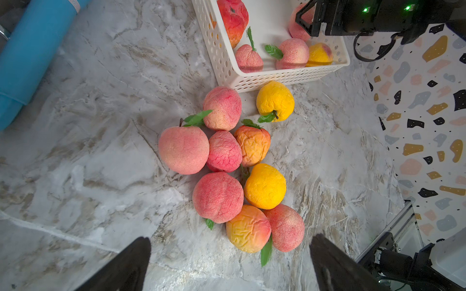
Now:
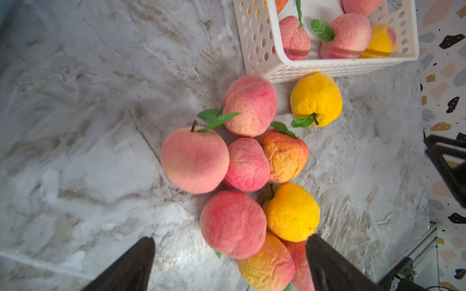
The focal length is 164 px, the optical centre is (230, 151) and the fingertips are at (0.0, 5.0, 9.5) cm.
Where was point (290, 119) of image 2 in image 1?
[257, 117]
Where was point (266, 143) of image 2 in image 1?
[238, 134]
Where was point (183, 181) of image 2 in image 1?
[176, 160]
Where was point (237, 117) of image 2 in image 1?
[211, 115]
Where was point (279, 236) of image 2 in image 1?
[257, 205]
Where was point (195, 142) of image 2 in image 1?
[182, 131]
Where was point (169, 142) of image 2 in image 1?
[164, 135]
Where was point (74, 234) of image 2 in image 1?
[95, 213]
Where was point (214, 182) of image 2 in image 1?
[199, 161]
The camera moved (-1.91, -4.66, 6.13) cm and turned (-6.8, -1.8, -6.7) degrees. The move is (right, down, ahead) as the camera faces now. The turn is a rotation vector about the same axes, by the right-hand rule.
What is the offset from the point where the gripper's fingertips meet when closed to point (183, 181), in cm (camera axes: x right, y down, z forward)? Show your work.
Same point in image 1: (176, 160)
Lens distortion: small
With the camera's turn undone = (176, 160) rotated by (6.8, 1.8, 6.7) degrees = (182, 135)
Shift in y = 135 - 181 = -46 px
Pixels from centre = 135 - 151 = -16 px
Depth = (focal length × move down - pixels from centre × move ahead) / shift = (164 × (-4.66) - (-16) × 6.13) / (-46) = (-764.24 - (-98.08)) / (-46) = -666.16 / (-46) = 14.5 cm
Right of the camera ≈ -4.1 cm
Down from the camera ≈ 2.5 cm
Offset = (right, down, depth) - fingertips = (-4.1, 2.5, 14.5) - (0.0, 5.0, 9.5) = (-4.1, -2.5, 5.0) cm
Is that point where the fingertips would close? no
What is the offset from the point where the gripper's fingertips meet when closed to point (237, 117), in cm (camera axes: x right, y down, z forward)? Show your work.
Same point in image 1: (211, 115)
Lens distortion: small, but non-square pixels can throw off triangulation
Depth ≈ 17.7 cm
Right of the camera ≈ 0.7 cm
Down from the camera ≈ -3.4 cm
Offset = (right, down, depth) - fingertips = (0.7, -3.4, 17.7) - (0.0, 5.0, 9.5) = (0.7, -8.4, 8.2) cm
Is that point where the fingertips would close? no
